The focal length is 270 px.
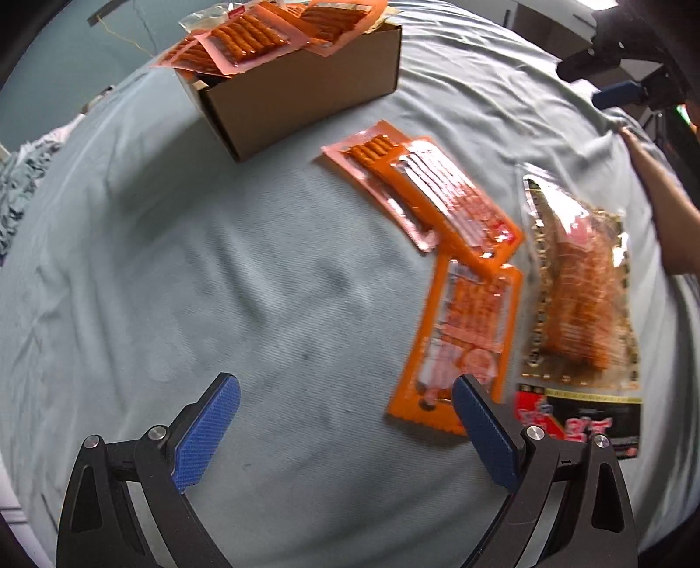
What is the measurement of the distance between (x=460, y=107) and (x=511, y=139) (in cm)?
5.9

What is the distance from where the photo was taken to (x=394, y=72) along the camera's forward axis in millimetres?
185

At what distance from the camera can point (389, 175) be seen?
0.17 metres

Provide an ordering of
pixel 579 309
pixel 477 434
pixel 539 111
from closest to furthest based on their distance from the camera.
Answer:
pixel 477 434 → pixel 579 309 → pixel 539 111

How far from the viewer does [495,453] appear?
6.8 cm

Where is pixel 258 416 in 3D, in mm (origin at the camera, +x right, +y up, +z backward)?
(-50, -67, -136)

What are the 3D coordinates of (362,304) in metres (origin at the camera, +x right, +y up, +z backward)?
(0.008, -0.004, -0.153)

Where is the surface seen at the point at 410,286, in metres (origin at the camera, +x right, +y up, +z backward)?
(0.037, 0.007, -0.155)

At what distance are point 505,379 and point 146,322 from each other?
241mm

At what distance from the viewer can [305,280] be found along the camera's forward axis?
0.517ft

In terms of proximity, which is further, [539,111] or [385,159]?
[539,111]

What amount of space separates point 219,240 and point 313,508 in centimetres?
18.1

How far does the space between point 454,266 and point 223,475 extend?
0.19 metres

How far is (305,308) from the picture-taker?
0.15 m

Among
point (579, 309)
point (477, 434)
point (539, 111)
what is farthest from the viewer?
point (539, 111)

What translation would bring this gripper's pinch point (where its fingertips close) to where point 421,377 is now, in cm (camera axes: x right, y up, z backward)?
(4.0, -0.8, -0.8)

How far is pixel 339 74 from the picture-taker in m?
0.16

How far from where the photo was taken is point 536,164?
0.595ft

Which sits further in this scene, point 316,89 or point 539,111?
point 539,111

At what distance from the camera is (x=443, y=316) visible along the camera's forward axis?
148 mm

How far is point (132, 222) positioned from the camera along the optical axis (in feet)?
0.60

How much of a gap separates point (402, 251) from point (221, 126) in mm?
156

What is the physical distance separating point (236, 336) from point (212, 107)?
15.4 cm

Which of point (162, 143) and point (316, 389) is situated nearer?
point (316, 389)

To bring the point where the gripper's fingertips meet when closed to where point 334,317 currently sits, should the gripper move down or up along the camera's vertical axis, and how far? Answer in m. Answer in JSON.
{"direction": "up", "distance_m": 0.024}

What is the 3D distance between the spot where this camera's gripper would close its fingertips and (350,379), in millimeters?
14

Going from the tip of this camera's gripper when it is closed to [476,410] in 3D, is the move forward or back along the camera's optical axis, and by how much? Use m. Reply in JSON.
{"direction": "back", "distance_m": 0.042}
